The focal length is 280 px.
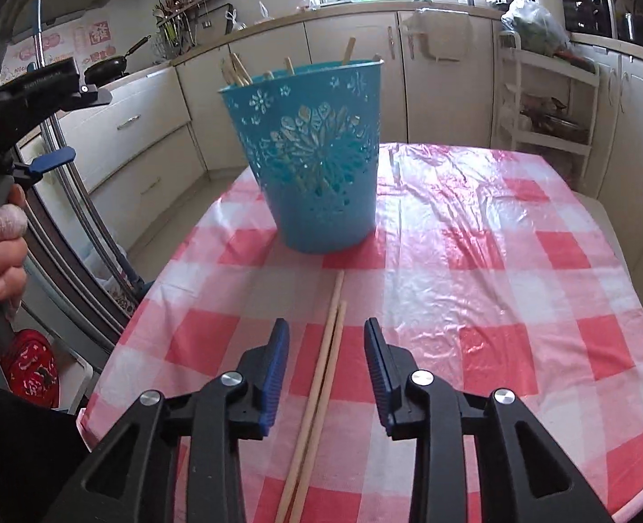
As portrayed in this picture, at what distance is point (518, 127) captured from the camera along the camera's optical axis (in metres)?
0.658

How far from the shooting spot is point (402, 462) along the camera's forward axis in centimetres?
11.5

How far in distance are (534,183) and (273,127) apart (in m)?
0.342

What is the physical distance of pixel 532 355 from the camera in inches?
5.47

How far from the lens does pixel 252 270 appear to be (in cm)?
25.0

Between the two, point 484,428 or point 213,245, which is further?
point 213,245

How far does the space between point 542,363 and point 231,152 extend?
1.500 meters

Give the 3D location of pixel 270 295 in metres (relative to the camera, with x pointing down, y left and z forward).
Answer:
(0.028, 0.042, 0.224)

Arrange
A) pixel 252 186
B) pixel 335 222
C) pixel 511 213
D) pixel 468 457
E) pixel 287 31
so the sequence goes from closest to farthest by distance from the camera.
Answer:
pixel 468 457
pixel 335 222
pixel 511 213
pixel 252 186
pixel 287 31

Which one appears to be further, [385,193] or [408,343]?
[385,193]

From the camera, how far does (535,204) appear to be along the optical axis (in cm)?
25.0

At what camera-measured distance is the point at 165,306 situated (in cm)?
23.0

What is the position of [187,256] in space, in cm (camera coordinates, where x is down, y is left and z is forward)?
(-0.5, 14.9, 28.0)

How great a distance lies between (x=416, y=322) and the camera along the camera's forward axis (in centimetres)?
18.2

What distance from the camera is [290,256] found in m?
0.256

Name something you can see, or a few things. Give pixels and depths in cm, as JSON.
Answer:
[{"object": "checked tablecloth", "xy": [505, 274], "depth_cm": 19.4}, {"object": "blue perforated holder", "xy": [315, 161], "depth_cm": 18.3}]

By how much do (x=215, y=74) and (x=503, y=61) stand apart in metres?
1.229

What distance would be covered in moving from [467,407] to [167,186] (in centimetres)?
145.4
